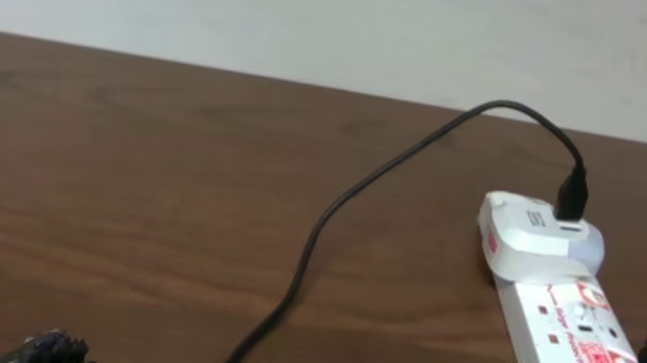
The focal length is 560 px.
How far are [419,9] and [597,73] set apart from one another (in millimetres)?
207

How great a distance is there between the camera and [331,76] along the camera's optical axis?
0.613 metres

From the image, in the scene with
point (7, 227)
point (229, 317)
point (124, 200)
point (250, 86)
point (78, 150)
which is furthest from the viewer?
point (250, 86)

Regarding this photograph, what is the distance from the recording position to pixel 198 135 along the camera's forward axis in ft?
1.599

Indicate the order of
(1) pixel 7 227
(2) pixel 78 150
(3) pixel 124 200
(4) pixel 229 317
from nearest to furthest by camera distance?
(4) pixel 229 317, (1) pixel 7 227, (3) pixel 124 200, (2) pixel 78 150

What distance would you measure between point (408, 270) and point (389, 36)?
30.2cm

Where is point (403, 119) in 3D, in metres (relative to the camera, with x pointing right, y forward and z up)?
(0.083, 0.573, 0.064)

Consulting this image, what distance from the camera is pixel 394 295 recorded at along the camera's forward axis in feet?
1.151

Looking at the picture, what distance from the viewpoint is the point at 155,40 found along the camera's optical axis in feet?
1.992

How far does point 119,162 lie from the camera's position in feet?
1.433

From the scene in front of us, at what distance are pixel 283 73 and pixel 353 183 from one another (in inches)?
8.35

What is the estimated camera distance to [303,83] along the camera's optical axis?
0.616 meters

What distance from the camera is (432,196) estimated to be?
45.4 centimetres

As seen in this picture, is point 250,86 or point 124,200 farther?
point 250,86

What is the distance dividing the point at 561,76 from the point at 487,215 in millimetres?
301

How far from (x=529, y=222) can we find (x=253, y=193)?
0.654ft

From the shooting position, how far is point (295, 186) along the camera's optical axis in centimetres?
44.2

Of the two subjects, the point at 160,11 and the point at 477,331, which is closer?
the point at 477,331

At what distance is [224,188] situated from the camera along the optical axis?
42.6cm

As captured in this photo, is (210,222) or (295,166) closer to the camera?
(210,222)

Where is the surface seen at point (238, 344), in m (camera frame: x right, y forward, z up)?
(-0.045, 0.302, -0.087)

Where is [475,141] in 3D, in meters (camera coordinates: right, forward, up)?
(0.152, 0.551, 0.040)

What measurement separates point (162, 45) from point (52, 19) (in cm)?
11.8
